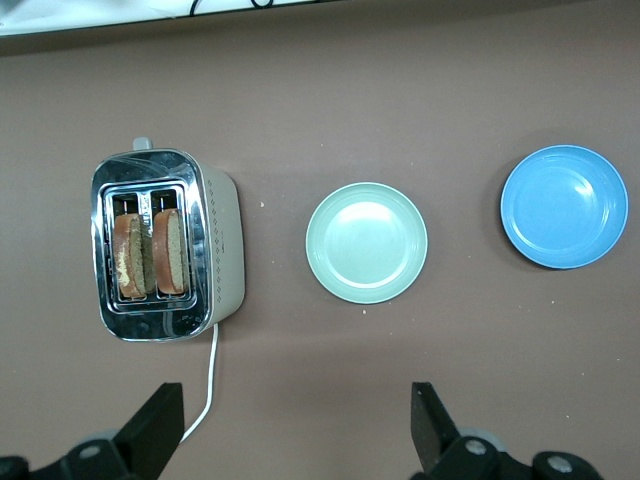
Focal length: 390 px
Measured from the camera, the point at [115, 205] is 50.1 centimetres away.
The point at [520, 54] sits 63.8 centimetres from the camera.
The estimated depth of the point at [125, 238] from the camera is 45.3 centimetres.
The scene depth at the point at [128, 430] is 11.6 centimetres.
